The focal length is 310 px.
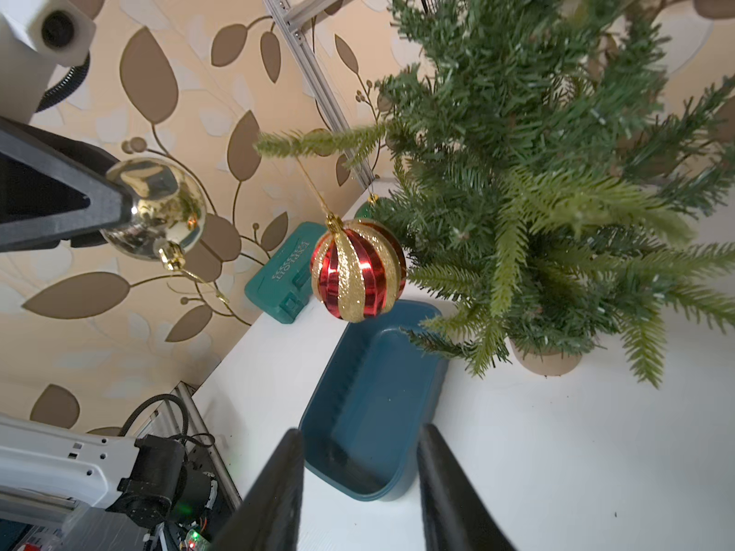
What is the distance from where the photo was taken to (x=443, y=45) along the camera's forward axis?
0.637ft

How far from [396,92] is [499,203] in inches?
4.04

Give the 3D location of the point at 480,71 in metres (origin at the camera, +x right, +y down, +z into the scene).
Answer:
(0.069, -0.117, 0.191)

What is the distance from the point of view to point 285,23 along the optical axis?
0.714 m

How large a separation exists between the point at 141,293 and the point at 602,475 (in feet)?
2.653

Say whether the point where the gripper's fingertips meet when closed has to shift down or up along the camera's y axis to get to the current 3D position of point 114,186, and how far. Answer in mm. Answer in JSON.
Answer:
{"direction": "up", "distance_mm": 94}

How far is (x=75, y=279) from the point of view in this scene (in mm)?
568

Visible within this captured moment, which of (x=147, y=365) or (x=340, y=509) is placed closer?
(x=340, y=509)

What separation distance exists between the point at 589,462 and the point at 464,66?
36.5 cm

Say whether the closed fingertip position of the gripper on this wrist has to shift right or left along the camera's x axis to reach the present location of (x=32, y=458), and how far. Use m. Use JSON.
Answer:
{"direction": "left", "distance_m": 0.379}

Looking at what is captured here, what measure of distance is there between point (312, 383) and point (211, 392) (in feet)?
0.945

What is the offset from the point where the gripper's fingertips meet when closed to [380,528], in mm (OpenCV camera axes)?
(18, 232, 277)

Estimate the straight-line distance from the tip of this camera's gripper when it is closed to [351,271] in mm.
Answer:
131

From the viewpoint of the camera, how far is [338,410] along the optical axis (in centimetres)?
48.9

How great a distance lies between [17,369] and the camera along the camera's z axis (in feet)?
1.788

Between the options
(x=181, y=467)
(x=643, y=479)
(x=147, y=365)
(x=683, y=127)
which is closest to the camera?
(x=683, y=127)

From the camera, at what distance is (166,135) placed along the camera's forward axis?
2.004 ft

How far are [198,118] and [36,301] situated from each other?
448mm

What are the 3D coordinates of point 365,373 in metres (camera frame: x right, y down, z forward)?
(-0.004, 0.149, 0.511)

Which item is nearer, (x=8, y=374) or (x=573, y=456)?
(x=573, y=456)

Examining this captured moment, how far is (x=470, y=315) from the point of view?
0.735 ft

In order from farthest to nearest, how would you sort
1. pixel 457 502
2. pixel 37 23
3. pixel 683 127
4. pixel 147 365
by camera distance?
pixel 147 365 → pixel 683 127 → pixel 37 23 → pixel 457 502

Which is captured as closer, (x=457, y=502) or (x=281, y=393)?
(x=457, y=502)

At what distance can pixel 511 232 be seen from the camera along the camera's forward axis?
18.8cm

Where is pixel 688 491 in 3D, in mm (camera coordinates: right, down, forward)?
(278, 176, 285)

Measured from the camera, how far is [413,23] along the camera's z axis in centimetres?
20.4

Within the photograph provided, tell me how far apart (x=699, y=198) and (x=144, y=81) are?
80.4 cm
